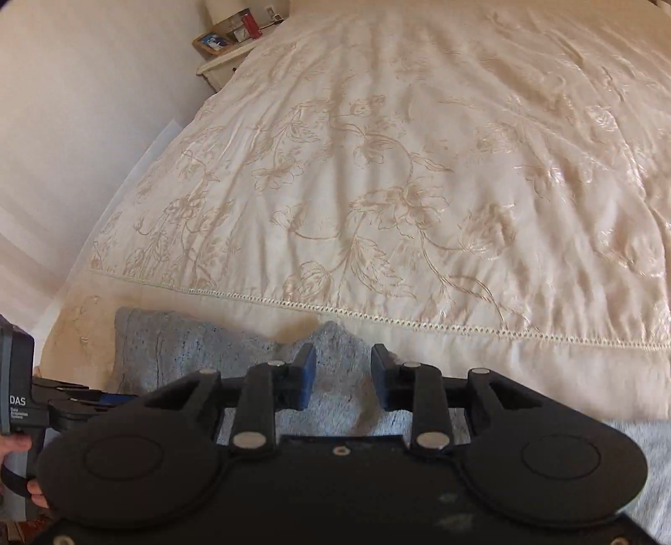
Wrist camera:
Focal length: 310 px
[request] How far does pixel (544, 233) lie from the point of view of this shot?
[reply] 23.4cm
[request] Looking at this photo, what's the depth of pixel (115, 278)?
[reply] 44.2cm
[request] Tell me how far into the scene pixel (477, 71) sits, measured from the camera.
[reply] 38.8cm
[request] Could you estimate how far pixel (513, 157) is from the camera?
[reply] 28.3cm
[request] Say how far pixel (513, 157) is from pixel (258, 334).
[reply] 31.4cm
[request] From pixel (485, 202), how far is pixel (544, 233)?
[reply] 6.5cm
